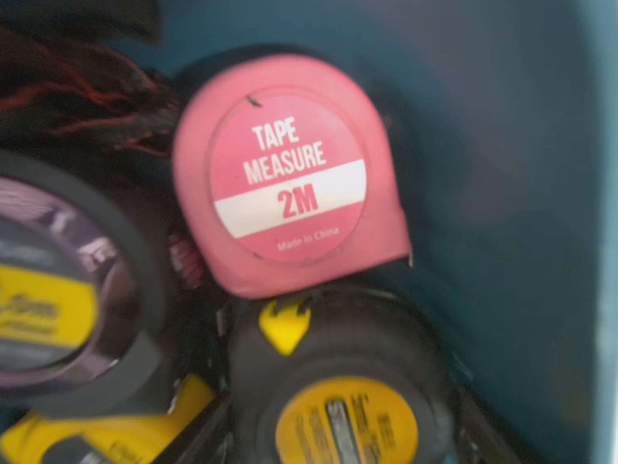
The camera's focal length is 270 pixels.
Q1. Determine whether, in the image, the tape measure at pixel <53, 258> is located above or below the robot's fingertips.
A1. above

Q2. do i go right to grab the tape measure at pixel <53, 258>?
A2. no

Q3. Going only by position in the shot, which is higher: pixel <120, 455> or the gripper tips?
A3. the gripper tips

